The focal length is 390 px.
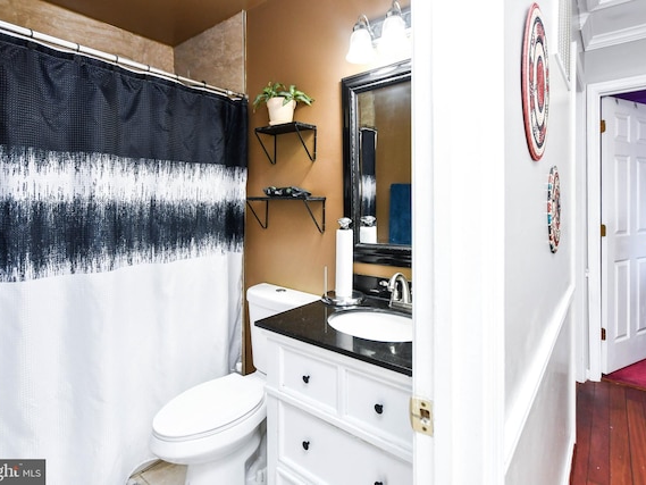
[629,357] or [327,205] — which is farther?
[629,357]

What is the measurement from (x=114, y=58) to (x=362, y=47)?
3.51 ft

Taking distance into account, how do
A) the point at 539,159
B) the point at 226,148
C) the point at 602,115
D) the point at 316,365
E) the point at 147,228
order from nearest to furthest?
the point at 539,159 → the point at 316,365 → the point at 147,228 → the point at 226,148 → the point at 602,115

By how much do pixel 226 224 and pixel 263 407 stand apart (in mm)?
1033

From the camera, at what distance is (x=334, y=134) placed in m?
1.89

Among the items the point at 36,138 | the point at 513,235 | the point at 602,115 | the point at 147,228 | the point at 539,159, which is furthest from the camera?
the point at 602,115

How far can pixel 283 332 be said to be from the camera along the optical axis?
1307 millimetres

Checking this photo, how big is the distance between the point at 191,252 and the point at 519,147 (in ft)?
5.47

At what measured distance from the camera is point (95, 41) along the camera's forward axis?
2.33m

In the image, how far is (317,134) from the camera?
1.96 metres

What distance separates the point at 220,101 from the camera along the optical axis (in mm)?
2142

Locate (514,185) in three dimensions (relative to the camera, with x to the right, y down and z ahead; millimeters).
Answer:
(384, -113, 781)

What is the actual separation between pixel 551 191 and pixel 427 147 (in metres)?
0.81

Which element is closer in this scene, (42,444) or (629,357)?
(42,444)

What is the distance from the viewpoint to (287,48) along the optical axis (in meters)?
2.06

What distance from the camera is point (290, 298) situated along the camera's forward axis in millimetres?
1932

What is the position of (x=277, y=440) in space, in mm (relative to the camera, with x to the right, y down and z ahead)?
(-159, 692, 1384)

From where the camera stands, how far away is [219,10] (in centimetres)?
225

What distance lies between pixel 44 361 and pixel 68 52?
124 centimetres

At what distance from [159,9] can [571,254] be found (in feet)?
8.23

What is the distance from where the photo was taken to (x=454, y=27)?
578mm

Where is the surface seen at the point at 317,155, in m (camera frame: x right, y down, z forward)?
(-0.03, -0.44, 1.97)

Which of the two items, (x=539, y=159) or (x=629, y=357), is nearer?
(x=539, y=159)
